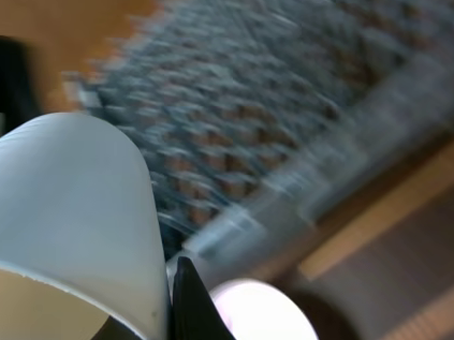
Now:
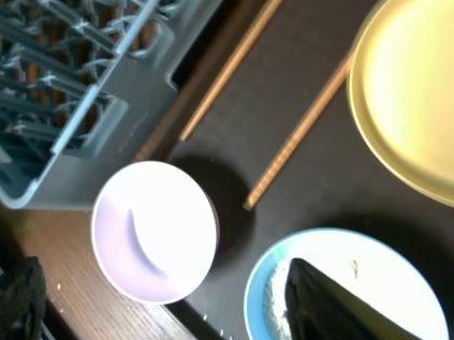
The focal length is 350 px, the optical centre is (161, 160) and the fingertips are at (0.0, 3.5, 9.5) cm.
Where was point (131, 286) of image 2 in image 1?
out of view
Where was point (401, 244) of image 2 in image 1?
out of view
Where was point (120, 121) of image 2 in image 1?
[252, 243]
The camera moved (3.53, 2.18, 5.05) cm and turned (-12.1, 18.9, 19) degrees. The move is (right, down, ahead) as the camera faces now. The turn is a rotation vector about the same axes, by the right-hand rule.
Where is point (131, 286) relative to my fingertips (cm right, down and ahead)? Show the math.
Match in image 1: out of view, so can't triangulate
Estimated depth ≈ 31.1 cm
Right of the camera = (x - centre x) * depth / focal length = (131 - 161) * 31.1 / 350 = -2.7 cm
Down from the camera = (y - centre y) * depth / focal length = (286 - 160) * 31.1 / 350 = 11.2 cm
From the fingertips = (right, down, depth) - fingertips = (-2.7, 11.2, 31.1) - (0.0, 3.5, 9.5) = (-2.7, 7.7, 21.6) cm
Between the fingers? no
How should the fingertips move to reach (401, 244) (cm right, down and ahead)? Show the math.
Match in image 1: out of view, so can't triangulate
Estimated depth ≈ 25.4 cm
Right of the camera ≈ 17.7 cm
Down from the camera ≈ 6.2 cm
From the fingertips = (right, down, depth) - fingertips = (17.7, 6.2, 25.4) - (0.0, 3.5, 9.5) = (17.7, 2.7, 15.9) cm
Between the fingers? no
